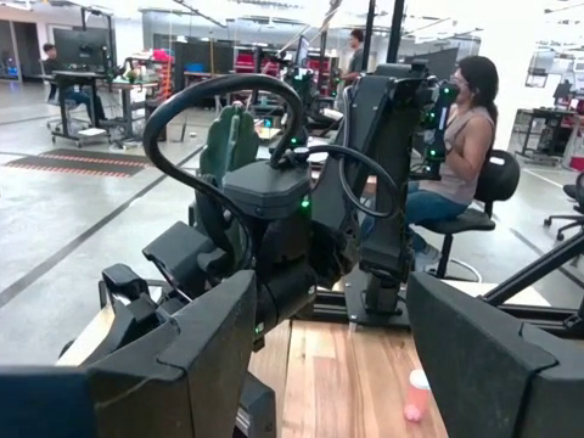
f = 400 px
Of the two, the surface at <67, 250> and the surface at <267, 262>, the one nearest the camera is the surface at <267, 262>.
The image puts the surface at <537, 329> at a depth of 7 cm.
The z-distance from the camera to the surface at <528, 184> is 498 cm.
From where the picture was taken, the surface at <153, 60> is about 501 cm away.
